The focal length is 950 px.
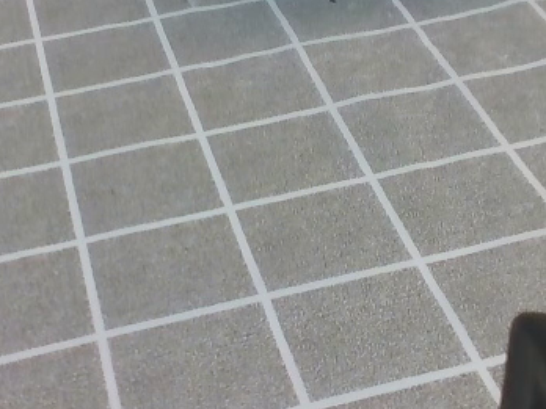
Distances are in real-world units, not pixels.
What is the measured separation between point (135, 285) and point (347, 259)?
0.064 meters

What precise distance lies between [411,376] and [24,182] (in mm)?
144

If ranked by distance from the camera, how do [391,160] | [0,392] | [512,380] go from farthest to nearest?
[391,160] > [0,392] > [512,380]

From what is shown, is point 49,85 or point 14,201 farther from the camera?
point 49,85

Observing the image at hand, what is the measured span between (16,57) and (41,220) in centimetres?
9.5

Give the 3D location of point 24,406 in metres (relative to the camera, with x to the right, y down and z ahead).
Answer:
(-0.066, 0.054, 0.251)

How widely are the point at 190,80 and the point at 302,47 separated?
0.151 ft

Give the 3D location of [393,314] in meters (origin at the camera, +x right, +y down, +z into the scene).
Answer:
(0.034, 0.031, 0.272)

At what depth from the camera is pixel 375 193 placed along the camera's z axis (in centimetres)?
30.8

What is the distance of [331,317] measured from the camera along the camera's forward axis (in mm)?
272

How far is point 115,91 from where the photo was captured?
35.0cm

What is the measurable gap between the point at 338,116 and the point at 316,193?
0.132ft

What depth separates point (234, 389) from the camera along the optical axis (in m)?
0.255

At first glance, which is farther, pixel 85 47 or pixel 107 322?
pixel 85 47

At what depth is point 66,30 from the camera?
14.99 inches

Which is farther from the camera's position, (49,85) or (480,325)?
(49,85)

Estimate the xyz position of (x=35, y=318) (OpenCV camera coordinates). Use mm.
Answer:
(-69, 33, 272)

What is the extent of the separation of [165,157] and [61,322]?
0.075 m

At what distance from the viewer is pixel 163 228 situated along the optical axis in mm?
298

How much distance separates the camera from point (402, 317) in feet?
0.890

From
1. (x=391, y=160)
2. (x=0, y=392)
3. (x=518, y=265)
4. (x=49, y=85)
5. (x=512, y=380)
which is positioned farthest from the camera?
(x=49, y=85)

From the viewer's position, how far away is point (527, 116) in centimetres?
33.4

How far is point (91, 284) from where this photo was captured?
28.2 centimetres
